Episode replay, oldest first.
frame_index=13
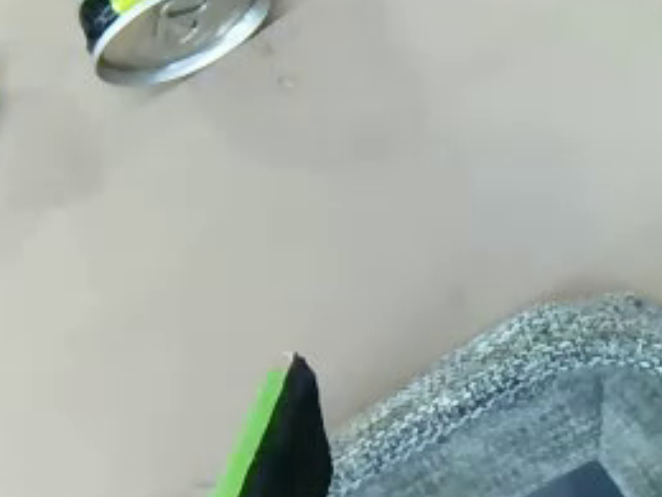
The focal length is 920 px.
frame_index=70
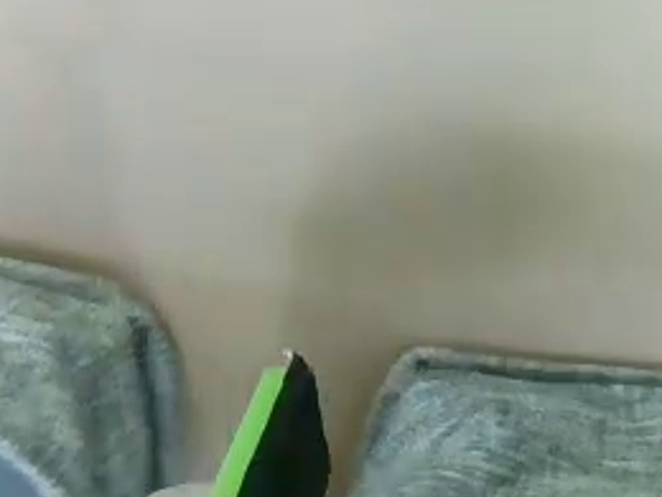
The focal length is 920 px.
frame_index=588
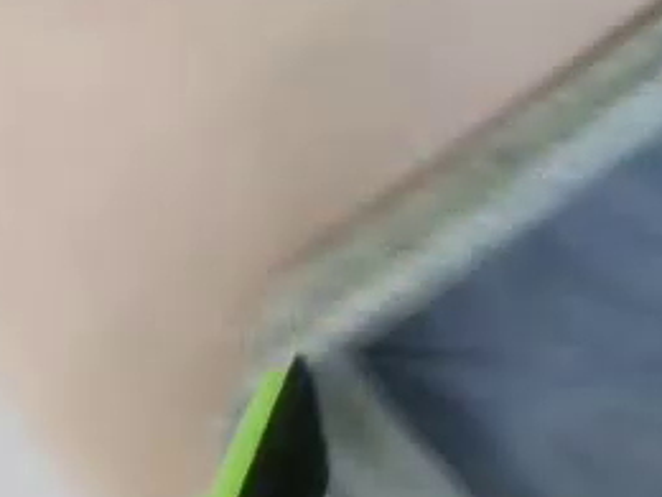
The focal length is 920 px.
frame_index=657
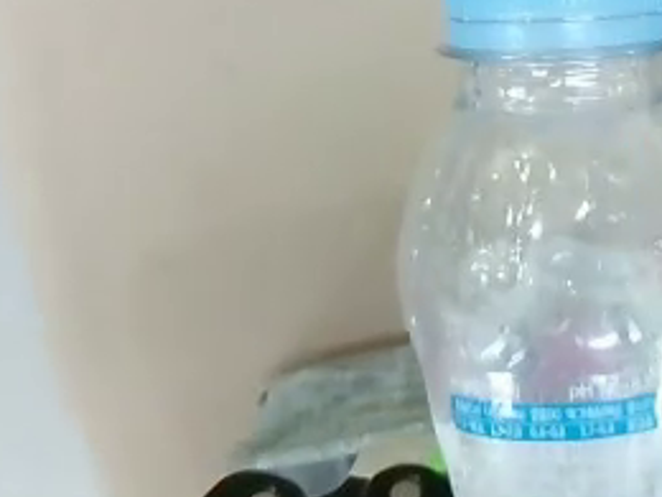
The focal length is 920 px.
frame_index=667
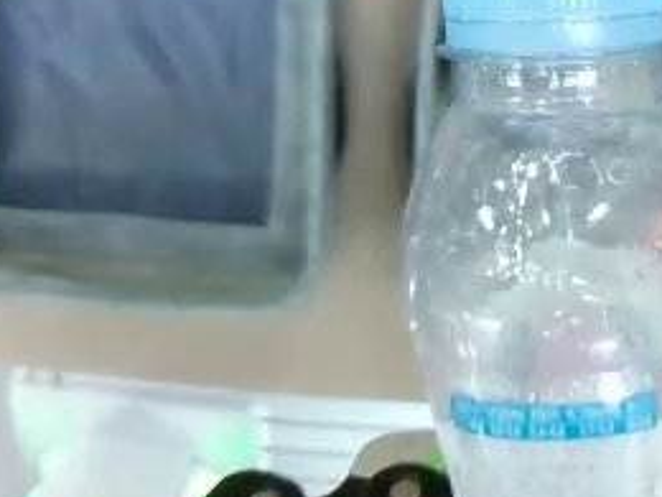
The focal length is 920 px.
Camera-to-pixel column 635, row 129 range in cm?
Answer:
10.0
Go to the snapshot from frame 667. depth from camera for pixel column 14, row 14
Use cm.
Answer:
57.2
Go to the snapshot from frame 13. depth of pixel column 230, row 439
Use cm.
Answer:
27.1
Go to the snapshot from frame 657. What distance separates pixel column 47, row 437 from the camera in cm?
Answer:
149.2
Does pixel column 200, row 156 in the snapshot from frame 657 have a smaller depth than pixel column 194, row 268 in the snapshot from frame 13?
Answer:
No
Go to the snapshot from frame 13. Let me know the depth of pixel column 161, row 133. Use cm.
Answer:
27.9
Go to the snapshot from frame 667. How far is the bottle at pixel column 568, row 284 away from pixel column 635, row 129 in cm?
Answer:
2.0
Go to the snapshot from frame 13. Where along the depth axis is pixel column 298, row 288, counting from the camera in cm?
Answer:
26.3
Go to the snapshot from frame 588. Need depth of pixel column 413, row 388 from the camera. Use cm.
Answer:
36.1
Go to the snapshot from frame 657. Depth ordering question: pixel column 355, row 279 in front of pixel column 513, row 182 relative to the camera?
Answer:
No
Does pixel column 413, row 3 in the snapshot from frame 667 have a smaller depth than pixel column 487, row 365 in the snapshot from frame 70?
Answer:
No
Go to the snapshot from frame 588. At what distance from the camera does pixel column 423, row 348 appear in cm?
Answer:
35.7
